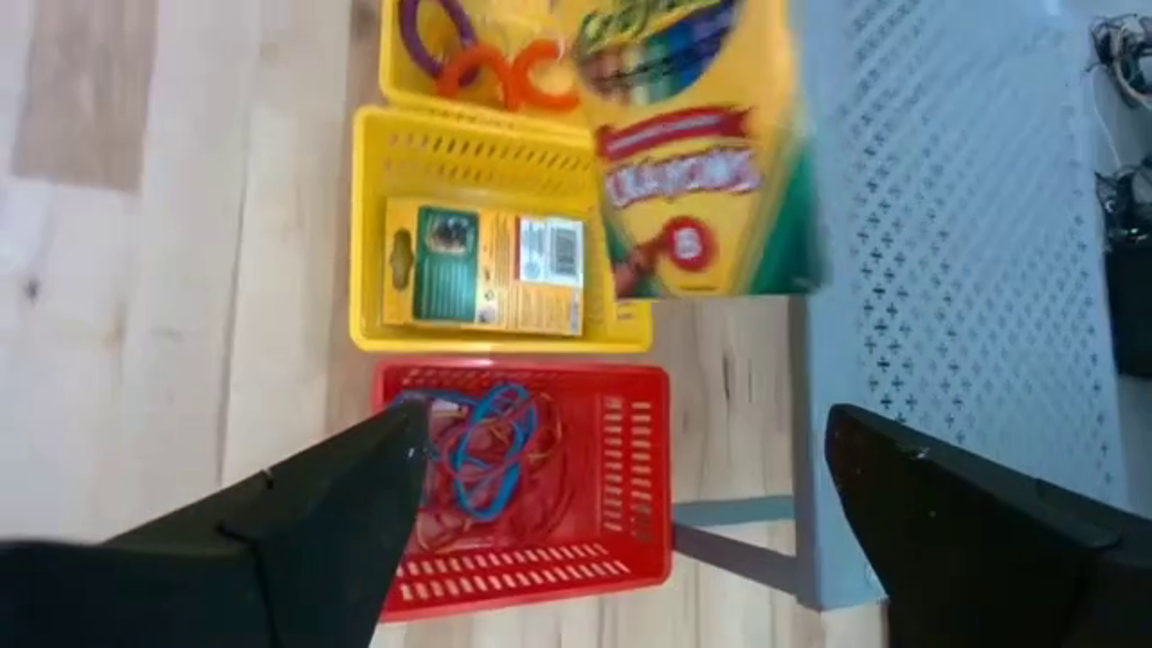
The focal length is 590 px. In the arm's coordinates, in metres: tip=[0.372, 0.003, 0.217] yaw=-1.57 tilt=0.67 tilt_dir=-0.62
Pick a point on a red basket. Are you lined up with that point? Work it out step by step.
Red basket: at (629, 530)
Where the gripper would land if it went straight down: (418, 425)
Gap right in the image ≈ 0.114 m
Gap up in the image ≈ -0.058 m
Image right, in the arm's axes = (cos(yaw), sin(yaw)) = (cos(-1.57), sin(-1.57)) = (0.001, -1.000)
Image up, in the arm's axes = (-sin(yaw), cos(yaw)) = (1.000, 0.001)
Move = gap right * image right + gap up * image up = 0.114 * (0.001, -1.000) + (-0.058) * (1.000, 0.001) = (-0.058, -0.114) m
Target = tip + move = (0.372, 0.003) + (-0.058, -0.114) = (0.314, -0.111) m
Distance to move = sqrt((-0.058)^2 + (-0.114)^2) = 0.128 m
Lined up (within 0.02 m)? 0.128 >= 0.02, so no
